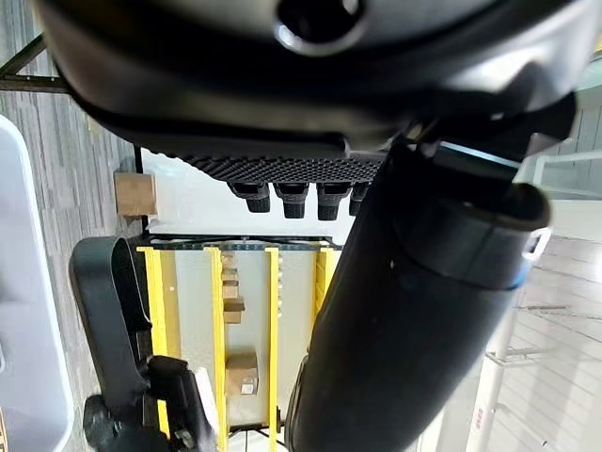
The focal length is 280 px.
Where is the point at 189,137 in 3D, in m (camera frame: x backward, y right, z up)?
(-0.060, -0.026, 0.021)

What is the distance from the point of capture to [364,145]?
0.060 m

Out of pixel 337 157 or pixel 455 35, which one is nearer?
pixel 455 35

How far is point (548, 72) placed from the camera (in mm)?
44

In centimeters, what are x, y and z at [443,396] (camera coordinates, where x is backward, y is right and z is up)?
(-7.5, 3.4, -4.2)

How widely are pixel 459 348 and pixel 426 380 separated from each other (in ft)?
0.040

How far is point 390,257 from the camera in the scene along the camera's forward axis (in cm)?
6.3

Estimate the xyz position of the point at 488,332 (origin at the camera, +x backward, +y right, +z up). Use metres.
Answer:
(-0.067, 0.041, -0.022)

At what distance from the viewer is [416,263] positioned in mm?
61

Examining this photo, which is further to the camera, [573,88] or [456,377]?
[456,377]

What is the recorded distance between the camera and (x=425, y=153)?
0.056 m

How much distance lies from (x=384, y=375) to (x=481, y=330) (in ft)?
0.084

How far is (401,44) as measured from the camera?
0.044 meters

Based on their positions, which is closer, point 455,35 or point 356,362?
point 455,35

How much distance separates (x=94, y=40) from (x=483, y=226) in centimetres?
7.3

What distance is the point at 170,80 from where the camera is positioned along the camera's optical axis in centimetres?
4.9

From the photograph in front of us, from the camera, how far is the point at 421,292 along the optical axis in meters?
0.063

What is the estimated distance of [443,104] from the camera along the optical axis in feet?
0.164

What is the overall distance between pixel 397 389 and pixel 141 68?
87mm
